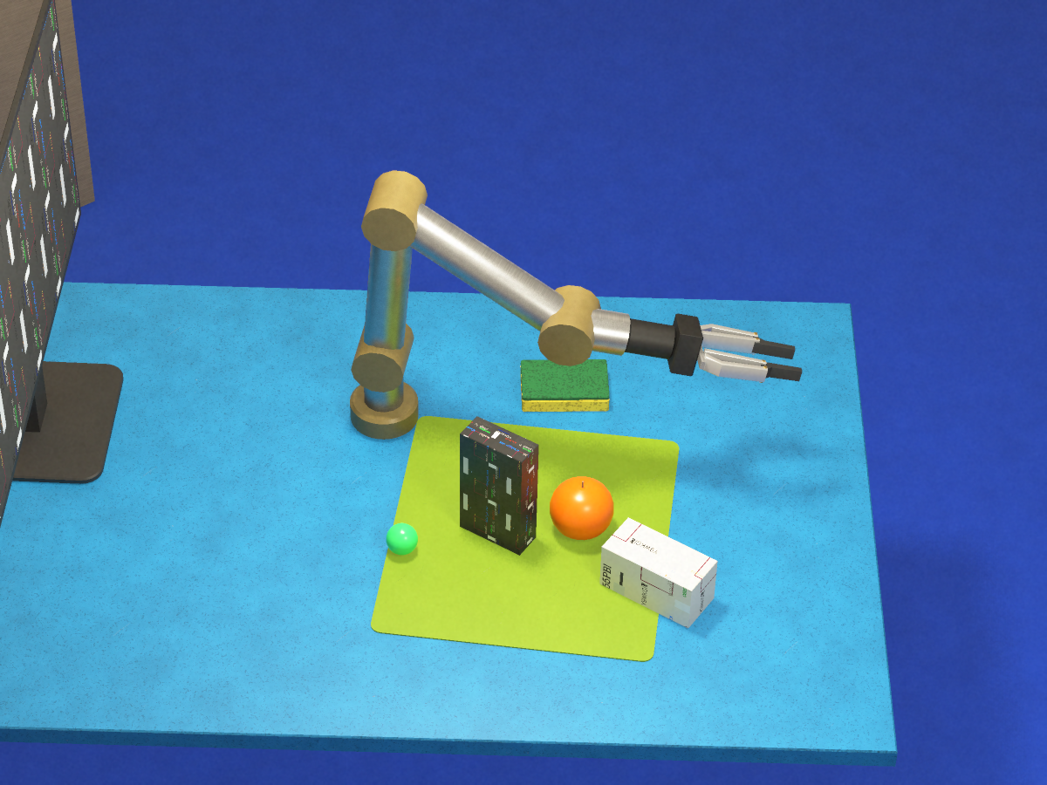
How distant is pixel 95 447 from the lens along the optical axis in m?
3.440

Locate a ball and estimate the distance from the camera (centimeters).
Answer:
(401, 539), 329.4 centimeters

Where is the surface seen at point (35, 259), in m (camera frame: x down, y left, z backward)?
(-0.166, 0.610, -3.332)

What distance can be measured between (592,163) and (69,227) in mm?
1588

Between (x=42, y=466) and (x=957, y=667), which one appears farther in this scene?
(x=957, y=667)

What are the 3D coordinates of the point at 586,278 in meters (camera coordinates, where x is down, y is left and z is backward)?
(-0.201, -0.112, -4.700)

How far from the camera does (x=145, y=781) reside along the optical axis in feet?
12.694

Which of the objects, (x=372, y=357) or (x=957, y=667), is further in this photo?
(x=957, y=667)

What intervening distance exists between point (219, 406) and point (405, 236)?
43.3cm

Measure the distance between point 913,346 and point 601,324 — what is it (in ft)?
4.758

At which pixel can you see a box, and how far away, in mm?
[658,572], 3214 mm

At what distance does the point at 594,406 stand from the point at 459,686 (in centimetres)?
50.6

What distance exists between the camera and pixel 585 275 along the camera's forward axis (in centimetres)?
470.7

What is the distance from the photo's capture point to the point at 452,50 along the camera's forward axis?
519.0 centimetres

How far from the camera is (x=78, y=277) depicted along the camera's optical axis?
4678 millimetres

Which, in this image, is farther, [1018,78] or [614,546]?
[1018,78]

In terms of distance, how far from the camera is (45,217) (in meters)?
3.386

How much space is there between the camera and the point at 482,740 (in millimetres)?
3111

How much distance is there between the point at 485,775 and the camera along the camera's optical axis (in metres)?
3.887
